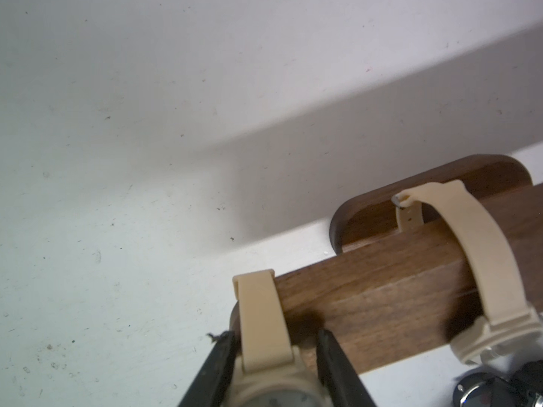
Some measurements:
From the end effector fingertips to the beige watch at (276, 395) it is 1 in.
